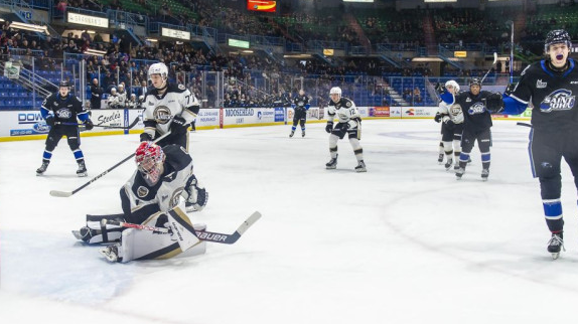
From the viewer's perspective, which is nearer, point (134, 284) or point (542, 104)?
point (134, 284)

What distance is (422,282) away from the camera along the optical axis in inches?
149

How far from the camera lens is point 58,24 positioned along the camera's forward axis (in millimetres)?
24225

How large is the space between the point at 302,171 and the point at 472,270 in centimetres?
559

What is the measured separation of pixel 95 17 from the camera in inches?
972

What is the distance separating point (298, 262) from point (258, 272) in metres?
0.39

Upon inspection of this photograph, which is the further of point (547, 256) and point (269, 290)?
point (547, 256)

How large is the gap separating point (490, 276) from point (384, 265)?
2.16ft

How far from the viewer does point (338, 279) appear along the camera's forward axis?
12.5ft

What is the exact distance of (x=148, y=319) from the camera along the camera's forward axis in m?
3.01

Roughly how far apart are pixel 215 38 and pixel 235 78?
10.6 meters

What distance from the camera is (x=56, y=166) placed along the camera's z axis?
9.69m

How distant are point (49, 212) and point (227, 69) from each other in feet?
72.4

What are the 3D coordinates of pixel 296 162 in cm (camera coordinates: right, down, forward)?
(13, 1, 1080)

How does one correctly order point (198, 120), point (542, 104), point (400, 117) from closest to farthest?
point (542, 104) < point (198, 120) < point (400, 117)

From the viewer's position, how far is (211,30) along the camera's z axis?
106ft

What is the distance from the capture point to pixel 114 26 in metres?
25.7

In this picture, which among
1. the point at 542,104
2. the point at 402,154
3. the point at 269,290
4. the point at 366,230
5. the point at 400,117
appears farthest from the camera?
the point at 400,117

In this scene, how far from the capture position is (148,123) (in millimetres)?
6284

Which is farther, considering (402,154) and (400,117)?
(400,117)

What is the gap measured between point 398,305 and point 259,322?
0.79 m

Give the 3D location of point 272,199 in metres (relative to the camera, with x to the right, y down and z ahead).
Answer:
(-0.18, 0.41, 6.80)

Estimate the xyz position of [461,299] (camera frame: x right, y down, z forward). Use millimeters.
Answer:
(937, 748, 3450)
